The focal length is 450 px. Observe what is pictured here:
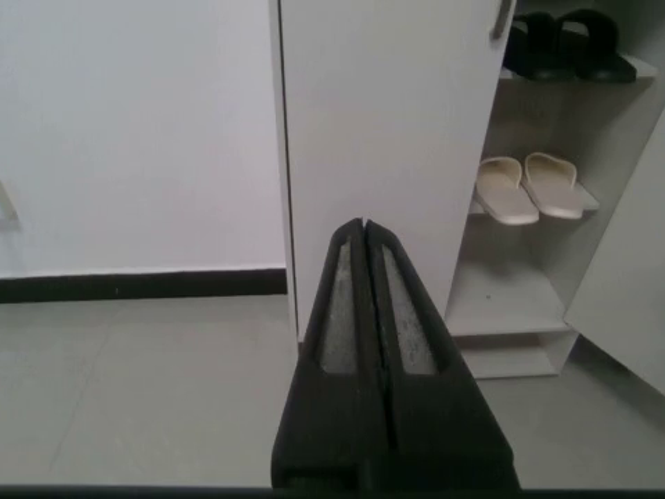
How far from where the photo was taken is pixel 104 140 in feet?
2.96

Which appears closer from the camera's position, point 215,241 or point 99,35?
point 99,35

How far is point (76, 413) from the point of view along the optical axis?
909 mm

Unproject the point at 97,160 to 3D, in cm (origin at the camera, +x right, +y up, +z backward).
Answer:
(-48.1, 18.3, -92.4)

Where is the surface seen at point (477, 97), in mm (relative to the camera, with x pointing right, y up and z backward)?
(189, 198, -599)

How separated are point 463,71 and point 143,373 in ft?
2.83

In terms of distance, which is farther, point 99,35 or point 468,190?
point 99,35

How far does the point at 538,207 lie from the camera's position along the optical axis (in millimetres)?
787

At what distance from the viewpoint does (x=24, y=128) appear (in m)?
0.88

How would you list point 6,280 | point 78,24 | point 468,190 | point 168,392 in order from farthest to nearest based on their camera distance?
point 6,280
point 168,392
point 78,24
point 468,190

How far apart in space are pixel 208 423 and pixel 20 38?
0.78m

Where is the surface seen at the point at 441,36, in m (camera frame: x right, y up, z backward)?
(0.129, 0.253, -0.546)

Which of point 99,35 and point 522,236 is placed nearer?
point 99,35

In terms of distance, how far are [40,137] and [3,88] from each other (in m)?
0.10

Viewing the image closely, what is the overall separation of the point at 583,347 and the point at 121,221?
109.8 cm

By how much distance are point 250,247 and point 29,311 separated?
1.866ft

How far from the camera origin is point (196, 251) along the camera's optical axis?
1078 millimetres

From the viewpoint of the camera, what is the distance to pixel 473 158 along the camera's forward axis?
0.65m

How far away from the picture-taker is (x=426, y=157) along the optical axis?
2.109ft

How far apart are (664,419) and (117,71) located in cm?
127.9

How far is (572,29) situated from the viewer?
0.77 metres

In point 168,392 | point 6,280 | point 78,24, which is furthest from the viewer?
point 6,280

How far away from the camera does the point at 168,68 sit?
832 mm
